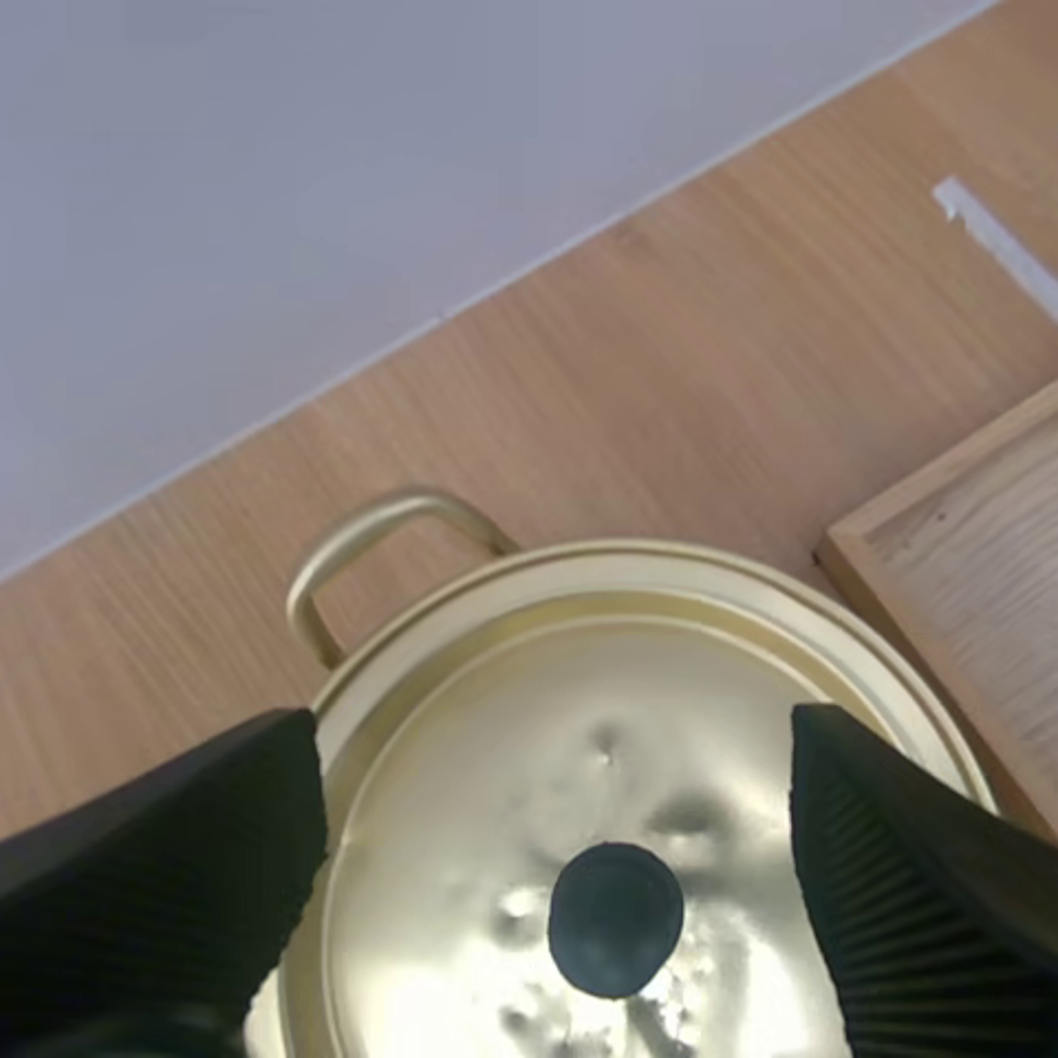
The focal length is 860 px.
What's the minimum gripper opening that fits around the knob near 613,922 (centimetres)? Answer in a sentence.
The knob near 613,922 has a width of 2.6 centimetres.

Report the depth value at the knob near 613,922. (in centimetres) Answer in a sentence.
Seen from the camera, the knob near 613,922 lies at a depth of 15.9 centimetres.

